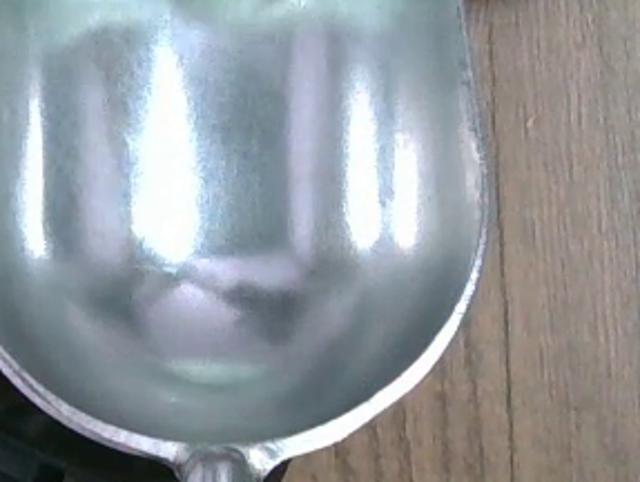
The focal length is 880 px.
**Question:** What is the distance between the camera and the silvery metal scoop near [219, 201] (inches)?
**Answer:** 4.0 in

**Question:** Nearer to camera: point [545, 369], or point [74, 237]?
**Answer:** point [74, 237]

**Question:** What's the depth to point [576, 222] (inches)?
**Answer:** 10.7 in

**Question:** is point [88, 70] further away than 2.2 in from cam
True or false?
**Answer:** true

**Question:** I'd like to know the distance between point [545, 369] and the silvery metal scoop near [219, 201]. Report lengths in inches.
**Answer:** 7.9 in

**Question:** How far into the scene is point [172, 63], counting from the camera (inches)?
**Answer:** 4.0 in

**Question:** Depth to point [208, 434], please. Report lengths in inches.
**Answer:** 3.7 in

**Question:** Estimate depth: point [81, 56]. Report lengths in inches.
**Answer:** 3.9 in

